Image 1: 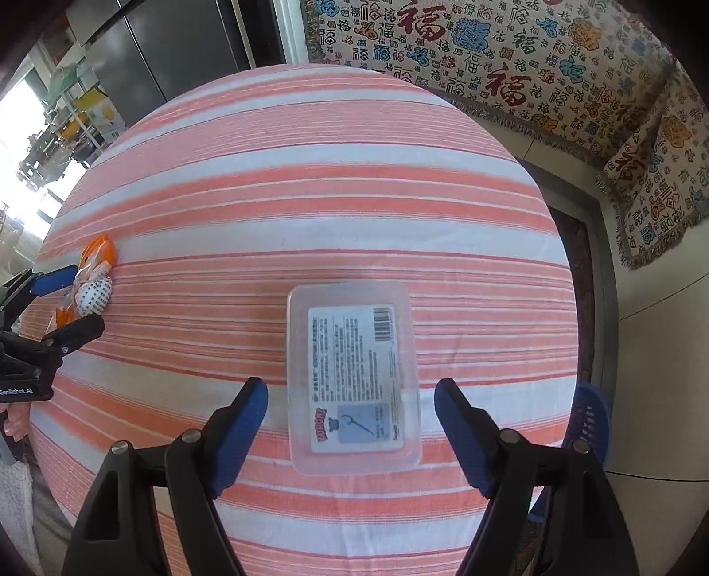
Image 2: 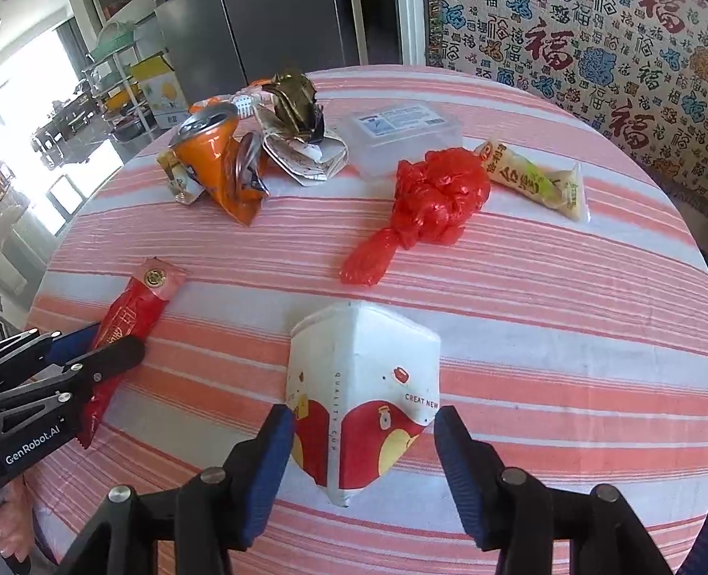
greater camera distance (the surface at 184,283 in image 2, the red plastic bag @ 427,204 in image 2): surface at 184,283 in image 2
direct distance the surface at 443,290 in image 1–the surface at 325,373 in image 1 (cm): 8.7
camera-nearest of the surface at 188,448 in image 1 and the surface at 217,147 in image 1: surface at 188,448 in image 1
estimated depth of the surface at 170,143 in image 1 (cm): 22.9
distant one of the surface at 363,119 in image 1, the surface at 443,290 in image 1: surface at 363,119 in image 1
